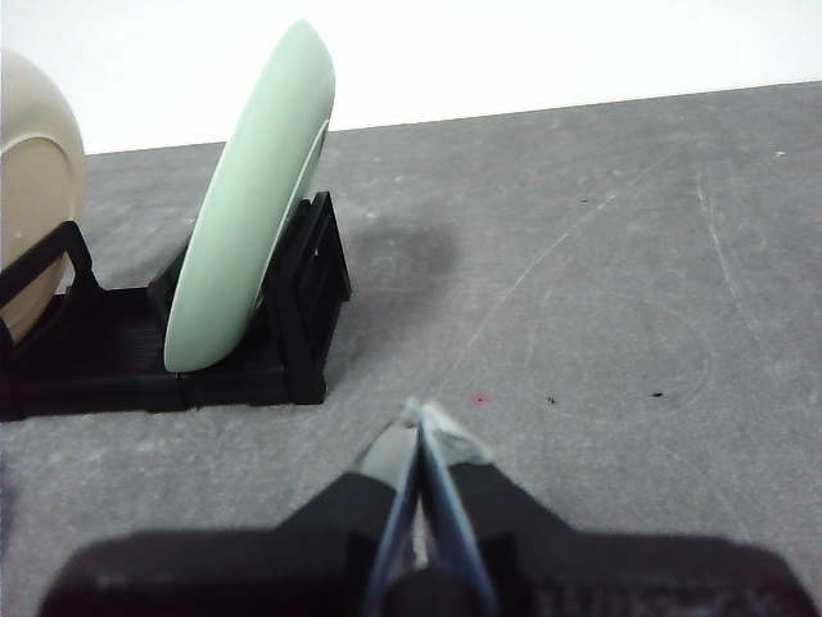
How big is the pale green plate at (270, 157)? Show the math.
Real size ≈ 17.2 cm
Edge pixels: (179, 370), (320, 39)
Size in pixels = √((320 − 179)² + (370 − 39)²) = 360 px
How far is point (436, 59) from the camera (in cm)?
69.5
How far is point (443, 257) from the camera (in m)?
0.438
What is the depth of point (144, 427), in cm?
31.8
